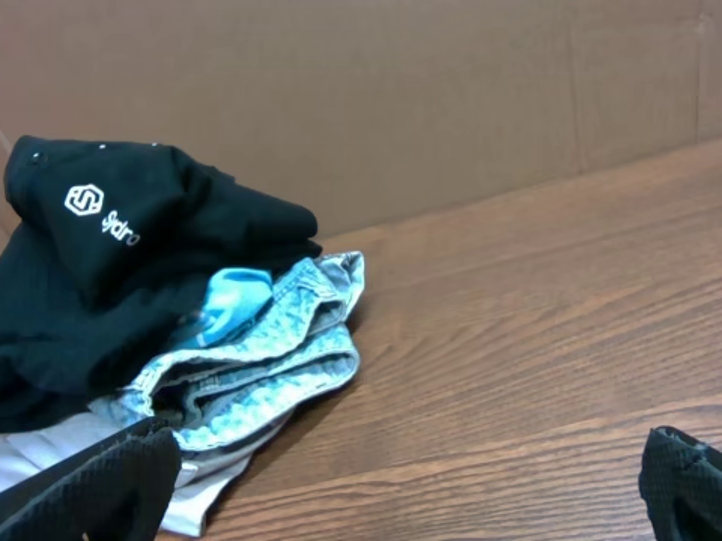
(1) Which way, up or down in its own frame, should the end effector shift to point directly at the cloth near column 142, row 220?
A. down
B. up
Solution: A
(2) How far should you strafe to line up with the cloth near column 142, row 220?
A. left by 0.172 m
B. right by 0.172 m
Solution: A
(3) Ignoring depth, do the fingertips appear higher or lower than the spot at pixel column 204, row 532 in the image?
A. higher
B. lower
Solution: A
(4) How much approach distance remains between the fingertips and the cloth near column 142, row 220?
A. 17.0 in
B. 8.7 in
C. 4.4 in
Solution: B
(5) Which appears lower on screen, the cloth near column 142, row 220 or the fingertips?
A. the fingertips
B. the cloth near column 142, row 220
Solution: A
